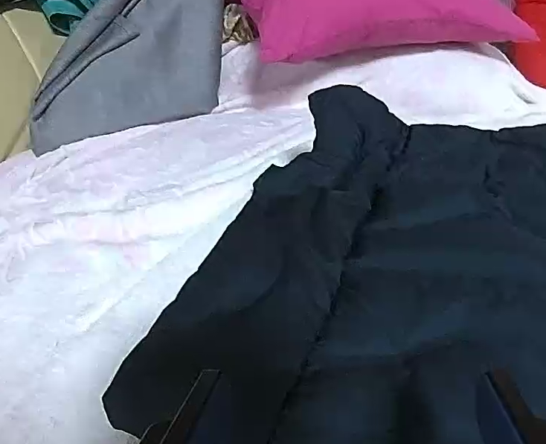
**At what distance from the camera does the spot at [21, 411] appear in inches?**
9.0 inches

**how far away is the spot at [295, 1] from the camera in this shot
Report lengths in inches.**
19.5 inches

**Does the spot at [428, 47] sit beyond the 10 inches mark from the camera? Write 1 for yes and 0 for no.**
1

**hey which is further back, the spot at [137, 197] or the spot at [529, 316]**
the spot at [137, 197]

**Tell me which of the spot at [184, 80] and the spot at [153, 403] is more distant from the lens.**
the spot at [184, 80]

